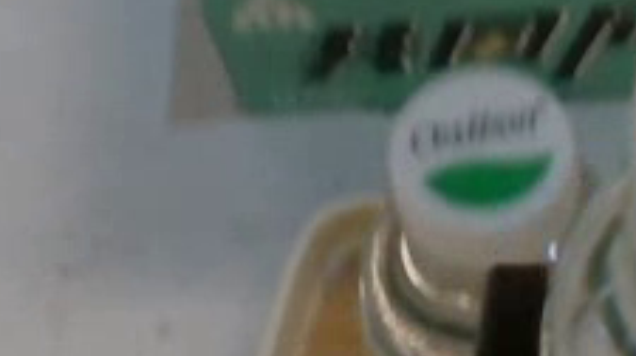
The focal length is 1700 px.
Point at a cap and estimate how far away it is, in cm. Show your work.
Position in the image: (487, 179)
Edges: (393, 194), (574, 149)
Apparent size = sqrt((574 - 393)^2 + (194 - 149)^2) = 187 px
Actual size: about 3.1 cm
Distance = focal length * actual size / apparent size = 1700 * 3.1 / 187 = 28.2 cm
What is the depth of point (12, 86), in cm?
52.1
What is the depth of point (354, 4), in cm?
45.1
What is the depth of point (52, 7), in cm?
53.4
